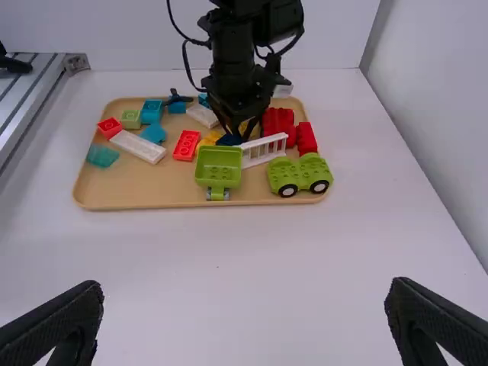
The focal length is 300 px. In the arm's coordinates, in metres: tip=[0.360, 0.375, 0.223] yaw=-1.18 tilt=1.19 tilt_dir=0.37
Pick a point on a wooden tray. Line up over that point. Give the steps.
Wooden tray: pixel (152, 200)
Where the gripper would land: below the image
Offset right in the image ≈ -0.126 m
Offset up in the image ≈ 0.241 m
Image right, in the arm's axes = (cos(yaw), sin(yaw)) = (cos(-1.18), sin(-1.18)) = (0.381, -0.925)
Image up, in the arm's axes = (-sin(yaw), cos(yaw)) = (0.925, 0.381)
Move = offset right × image right + offset up × image up = -0.126 × (0.381, -0.925) + 0.241 × (0.925, 0.381) = (0.175, 0.208) m
Goal = tip + move = (0.360, 0.375) + (0.175, 0.208) = (0.535, 0.583) m
Length of the move = √(0.175² + 0.208²) = 0.272 m
Lined up before moving (within 0.02 m)? 0.272 ≥ 0.02, so no
